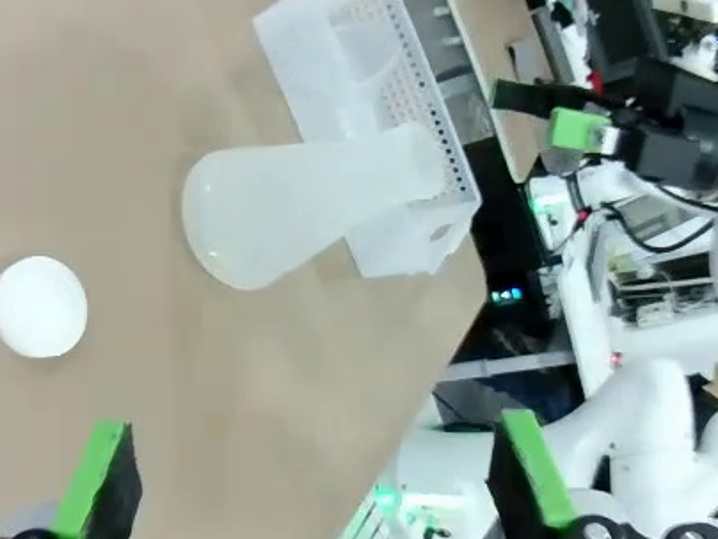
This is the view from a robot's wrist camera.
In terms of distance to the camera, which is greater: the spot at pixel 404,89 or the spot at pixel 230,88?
the spot at pixel 404,89

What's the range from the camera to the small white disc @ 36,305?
roughly 30 centimetres

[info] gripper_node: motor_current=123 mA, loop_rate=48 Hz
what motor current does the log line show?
the log line shows a motor current of 123 mA.

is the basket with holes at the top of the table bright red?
no, the basket is white.

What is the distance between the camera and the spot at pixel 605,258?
roughly 260 centimetres

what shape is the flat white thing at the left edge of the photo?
it's round, like a disc.

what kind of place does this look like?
it looks like a robotics lab or workshop, with robot arms and equipment around a table.

